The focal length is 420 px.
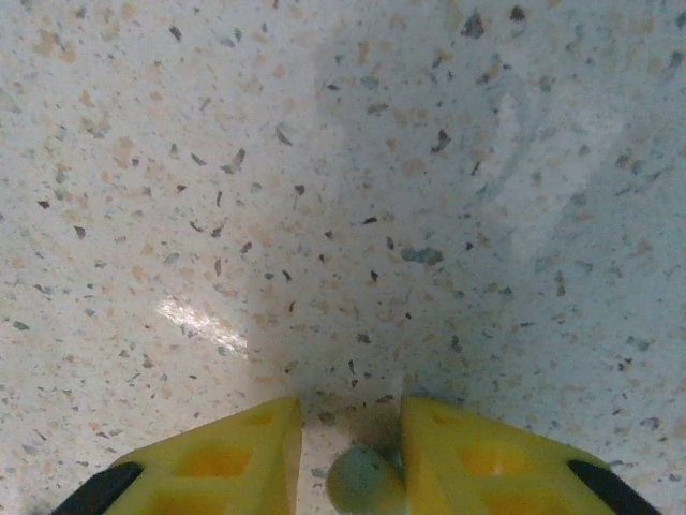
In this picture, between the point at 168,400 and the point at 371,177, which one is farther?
the point at 168,400

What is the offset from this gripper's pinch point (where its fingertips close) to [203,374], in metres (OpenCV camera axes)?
(-0.033, -0.009, 0.002)

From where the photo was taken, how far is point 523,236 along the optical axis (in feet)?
0.245

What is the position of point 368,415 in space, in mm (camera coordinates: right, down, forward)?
(5, 34, 93)

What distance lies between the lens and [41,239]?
87 millimetres

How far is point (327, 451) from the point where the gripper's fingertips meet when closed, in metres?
0.012

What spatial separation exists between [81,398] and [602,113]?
12.5cm

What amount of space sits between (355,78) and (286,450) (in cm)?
6.5

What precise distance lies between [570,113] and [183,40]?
0.212ft

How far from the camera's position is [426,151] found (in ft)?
0.235

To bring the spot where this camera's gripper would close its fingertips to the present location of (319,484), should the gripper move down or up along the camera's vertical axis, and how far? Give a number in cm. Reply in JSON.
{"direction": "down", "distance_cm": 2.0}

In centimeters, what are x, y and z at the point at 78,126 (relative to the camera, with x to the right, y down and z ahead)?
(-4.9, -2.5, 7.7)

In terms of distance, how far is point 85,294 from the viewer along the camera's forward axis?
90mm

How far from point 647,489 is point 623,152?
75mm

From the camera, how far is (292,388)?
0.093 m

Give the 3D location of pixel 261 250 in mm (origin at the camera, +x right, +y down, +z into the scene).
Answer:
(-16, -2, 82)

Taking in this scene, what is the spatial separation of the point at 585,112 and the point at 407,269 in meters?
0.039

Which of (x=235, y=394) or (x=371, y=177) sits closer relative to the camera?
(x=371, y=177)

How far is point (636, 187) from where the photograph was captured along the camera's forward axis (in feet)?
0.228

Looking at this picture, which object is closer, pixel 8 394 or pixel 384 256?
pixel 384 256

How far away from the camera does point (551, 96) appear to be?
0.217 feet

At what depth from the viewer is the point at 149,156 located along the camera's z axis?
0.078 meters

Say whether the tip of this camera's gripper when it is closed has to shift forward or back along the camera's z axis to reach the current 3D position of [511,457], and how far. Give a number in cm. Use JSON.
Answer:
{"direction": "back", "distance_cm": 2.4}

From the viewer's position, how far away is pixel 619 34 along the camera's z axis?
0.062 m
